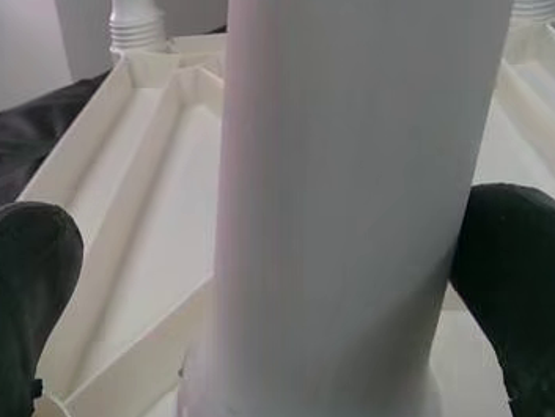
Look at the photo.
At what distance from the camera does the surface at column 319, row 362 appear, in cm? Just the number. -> 8.5
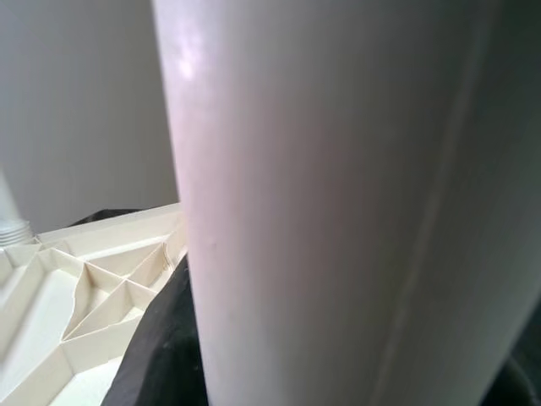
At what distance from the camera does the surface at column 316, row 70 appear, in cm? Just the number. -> 4.5
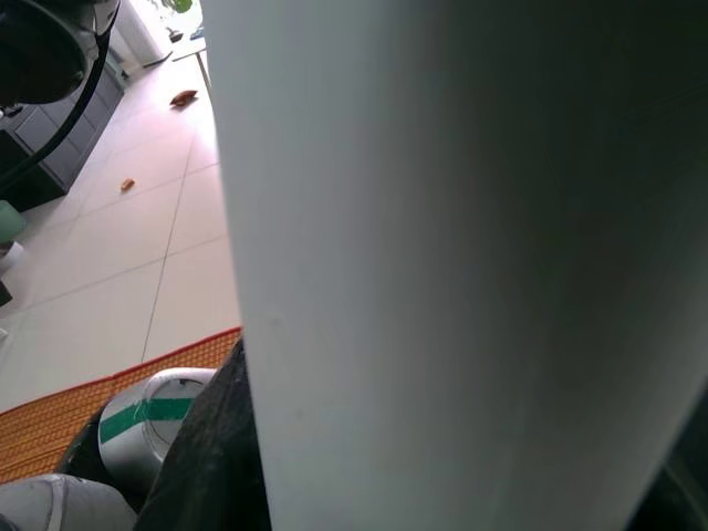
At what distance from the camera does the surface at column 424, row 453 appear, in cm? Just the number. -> 6.4
